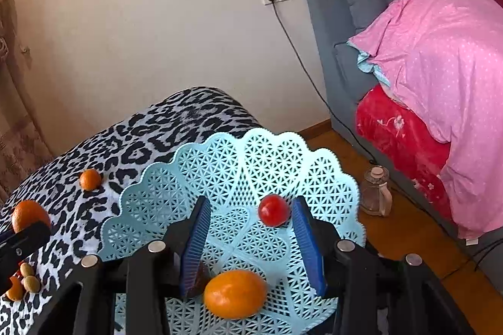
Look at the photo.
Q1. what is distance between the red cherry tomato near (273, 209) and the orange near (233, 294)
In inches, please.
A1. 3.3

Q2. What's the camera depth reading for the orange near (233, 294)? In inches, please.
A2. 5.1

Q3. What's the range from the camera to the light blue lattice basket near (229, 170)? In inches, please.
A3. 9.9

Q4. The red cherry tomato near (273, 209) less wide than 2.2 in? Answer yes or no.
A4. yes

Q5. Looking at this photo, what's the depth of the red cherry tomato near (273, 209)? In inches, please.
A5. 7.6

